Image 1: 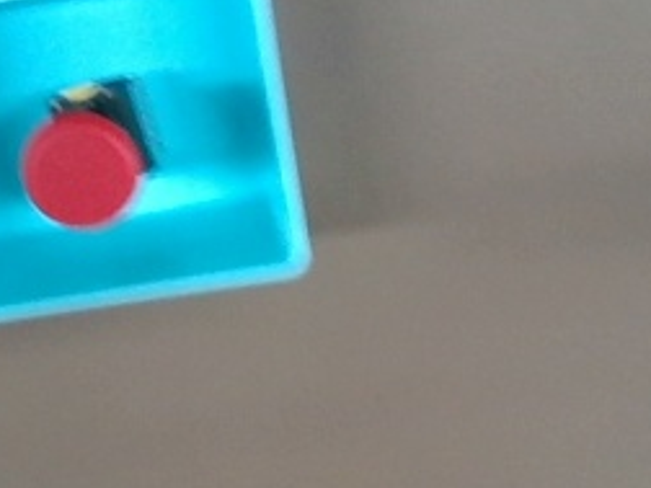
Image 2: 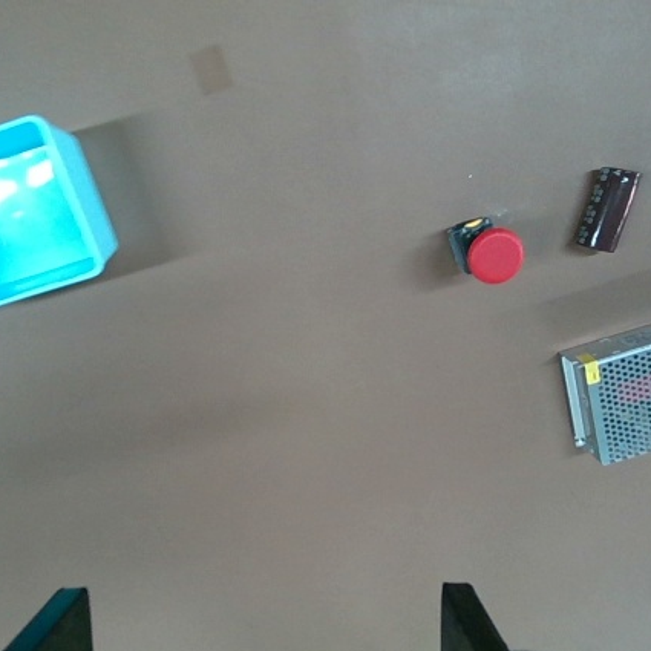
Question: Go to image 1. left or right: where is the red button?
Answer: left

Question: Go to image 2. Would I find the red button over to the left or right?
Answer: right

